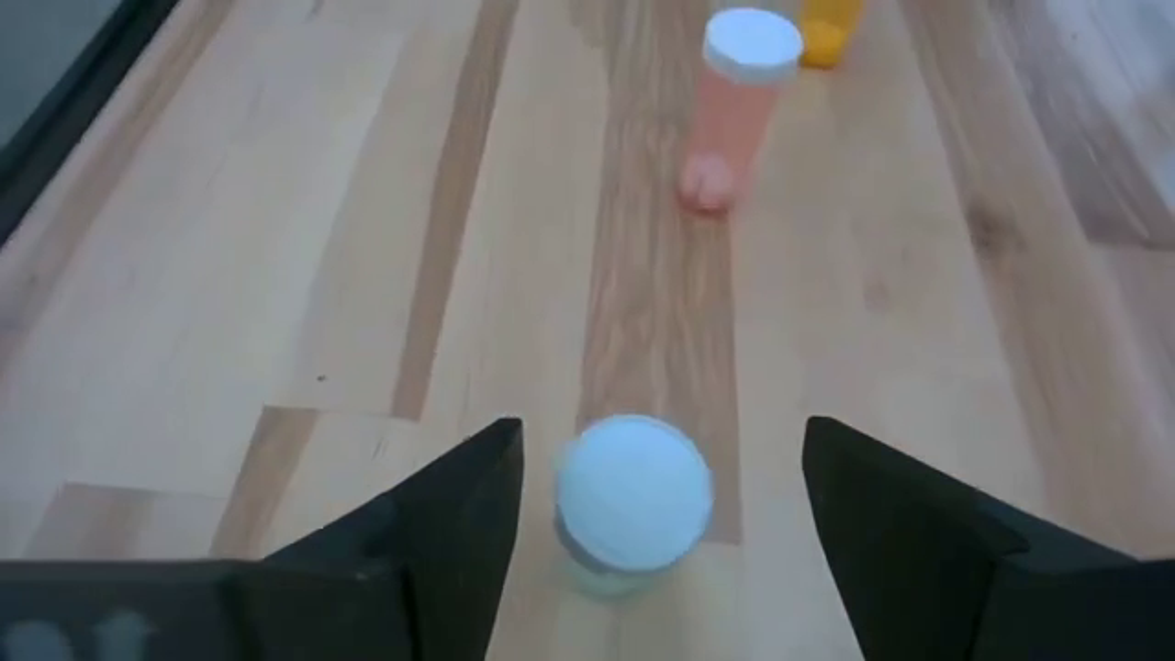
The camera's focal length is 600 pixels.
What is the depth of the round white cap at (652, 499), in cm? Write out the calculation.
Physical size ≈ 2.5 cm
Opposite edges: (561, 469), (708, 518)
Size in the image = √((708 - 561)² + (518 - 469)²) = 155 px
Depth = focal length · physical size / size in the image = 600 · 2.5 / 155 = 9.7 cm
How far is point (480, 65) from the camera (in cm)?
24.1
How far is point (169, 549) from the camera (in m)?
0.145
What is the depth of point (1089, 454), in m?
0.171
